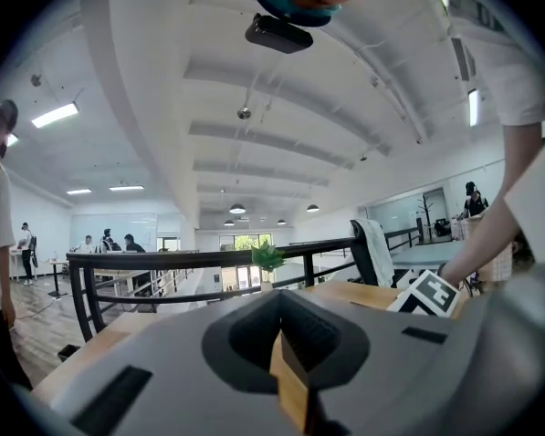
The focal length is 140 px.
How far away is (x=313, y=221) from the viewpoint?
21.071 ft

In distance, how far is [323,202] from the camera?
246.04 inches

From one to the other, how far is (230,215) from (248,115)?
5500mm

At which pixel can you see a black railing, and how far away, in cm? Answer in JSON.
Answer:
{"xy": [168, 258], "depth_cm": 60.3}

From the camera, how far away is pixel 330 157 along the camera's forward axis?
14.062 feet

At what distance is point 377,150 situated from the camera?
349.9cm

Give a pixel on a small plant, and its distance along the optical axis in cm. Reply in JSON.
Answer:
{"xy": [268, 256], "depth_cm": 48.7}

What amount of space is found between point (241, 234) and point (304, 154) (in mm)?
4648

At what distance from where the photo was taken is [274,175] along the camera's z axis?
16.703 feet

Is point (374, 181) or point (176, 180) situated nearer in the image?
point (176, 180)

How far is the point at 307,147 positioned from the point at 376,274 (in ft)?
13.29

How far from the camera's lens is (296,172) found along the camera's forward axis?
5.32 meters

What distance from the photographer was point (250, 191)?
19.323 ft

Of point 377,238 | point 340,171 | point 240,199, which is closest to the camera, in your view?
point 377,238

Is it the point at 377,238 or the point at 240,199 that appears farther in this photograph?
the point at 240,199

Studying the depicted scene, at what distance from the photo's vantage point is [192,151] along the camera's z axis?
3.48m

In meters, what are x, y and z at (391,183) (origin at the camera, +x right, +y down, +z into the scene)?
(3.988, -1.182, 3.696)

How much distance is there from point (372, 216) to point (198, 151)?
22.797ft

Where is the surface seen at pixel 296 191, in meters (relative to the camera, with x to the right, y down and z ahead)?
(1.143, -1.309, 6.526)
